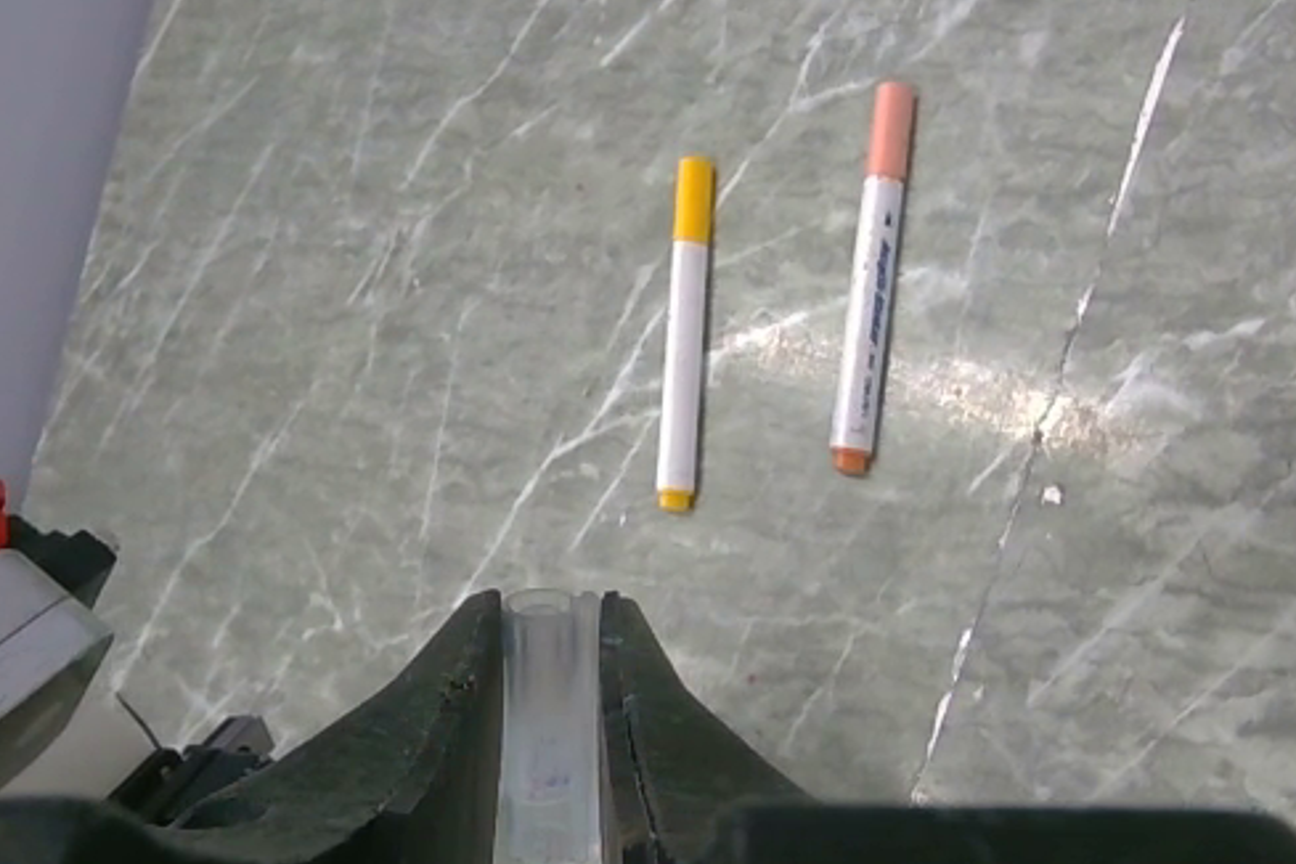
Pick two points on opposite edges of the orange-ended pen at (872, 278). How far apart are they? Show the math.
Physical size ≈ 12.3 cm
Edge pixels: (849, 472), (897, 83)
Size in the image = √((897 − 849)² + (472 − 83)²) = 392 px
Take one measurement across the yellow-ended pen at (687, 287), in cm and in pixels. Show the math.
Physical size ≈ 12.2 cm
Edge pixels: (674, 510), (695, 158)
Size in the image = √((695 − 674)² + (510 − 158)²) = 353 px
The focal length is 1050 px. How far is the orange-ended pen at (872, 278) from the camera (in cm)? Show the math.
Distance from the camera = focal length × physical size ÷ size in the image = 1050 × 12.3 ÷ 392 = 32.9 cm
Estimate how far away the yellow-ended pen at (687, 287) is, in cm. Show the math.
Distance from the camera = focal length × physical size ÷ size in the image = 1050 × 12.2 ÷ 353 = 36.3 cm
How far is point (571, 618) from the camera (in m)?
0.145
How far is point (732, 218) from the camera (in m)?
0.361
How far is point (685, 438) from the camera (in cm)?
35.7
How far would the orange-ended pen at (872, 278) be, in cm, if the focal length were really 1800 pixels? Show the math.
Distance from the camera = focal length × physical size ÷ size in the image = 1800 × 12.3 ÷ 392 = 56.5 cm
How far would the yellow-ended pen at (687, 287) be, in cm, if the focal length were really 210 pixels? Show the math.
Distance from the camera = focal length × physical size ÷ size in the image = 210 × 12.2 ÷ 353 = 7.3 cm
